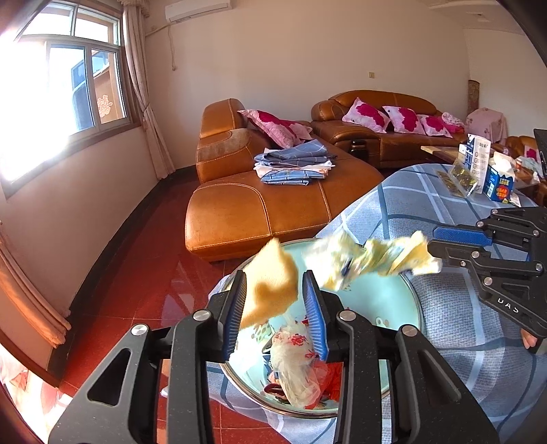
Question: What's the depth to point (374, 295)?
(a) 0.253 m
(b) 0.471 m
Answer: (a) 0.253 m

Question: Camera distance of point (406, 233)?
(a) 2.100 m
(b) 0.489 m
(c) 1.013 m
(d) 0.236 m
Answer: (d) 0.236 m

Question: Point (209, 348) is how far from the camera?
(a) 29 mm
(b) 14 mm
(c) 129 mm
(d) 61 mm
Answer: (d) 61 mm

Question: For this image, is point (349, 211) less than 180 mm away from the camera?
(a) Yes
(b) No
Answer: (b) No

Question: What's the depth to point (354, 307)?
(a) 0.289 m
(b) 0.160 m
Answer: (a) 0.289 m

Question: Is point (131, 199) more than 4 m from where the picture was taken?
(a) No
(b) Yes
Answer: (a) No

